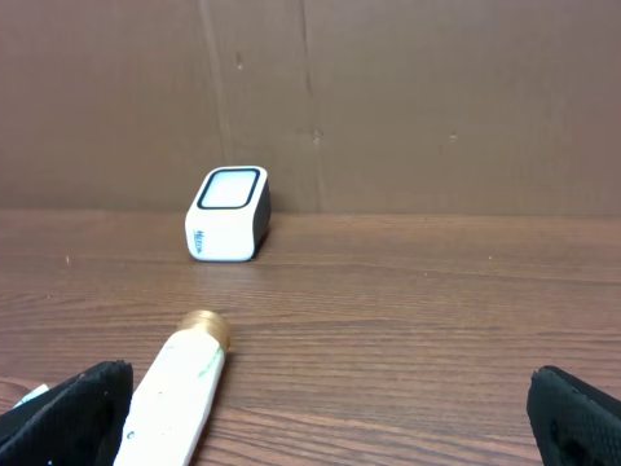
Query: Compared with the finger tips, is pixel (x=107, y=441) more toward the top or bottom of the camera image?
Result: Bottom
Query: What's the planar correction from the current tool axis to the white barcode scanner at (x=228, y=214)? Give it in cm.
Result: Left: 13.0 cm and down: 12.7 cm
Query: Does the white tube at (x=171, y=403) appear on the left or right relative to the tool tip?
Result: Left
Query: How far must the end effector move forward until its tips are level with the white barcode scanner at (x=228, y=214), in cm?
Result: 41.2 cm
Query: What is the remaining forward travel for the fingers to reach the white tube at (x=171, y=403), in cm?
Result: 14.1 cm
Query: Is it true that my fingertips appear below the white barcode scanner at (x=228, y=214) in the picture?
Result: Yes
